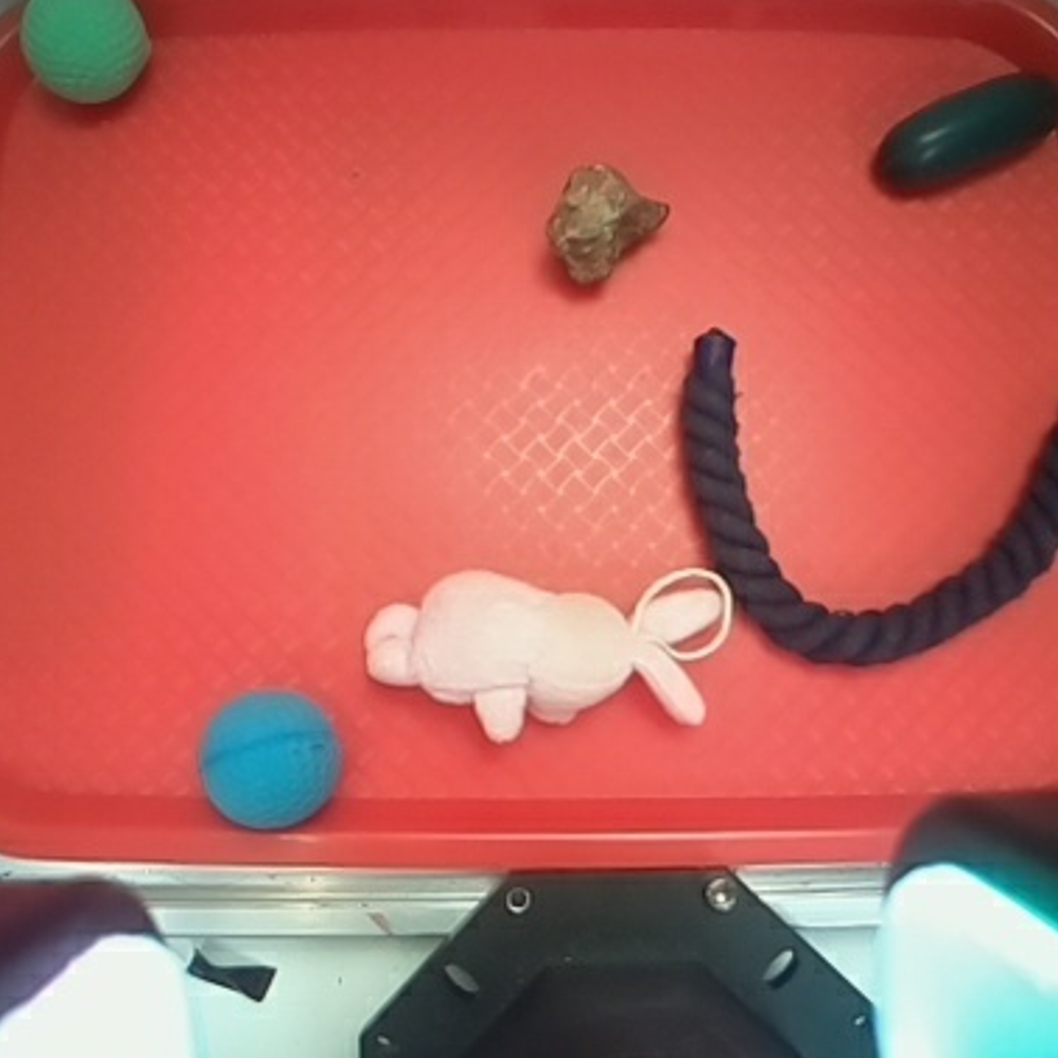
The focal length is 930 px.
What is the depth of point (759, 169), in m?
0.31
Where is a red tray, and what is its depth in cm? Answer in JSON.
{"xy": [258, 382], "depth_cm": 29.8}
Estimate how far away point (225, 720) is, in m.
0.26
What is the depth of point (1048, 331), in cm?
31.0
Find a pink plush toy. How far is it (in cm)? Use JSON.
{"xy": [524, 653], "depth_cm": 26.3}
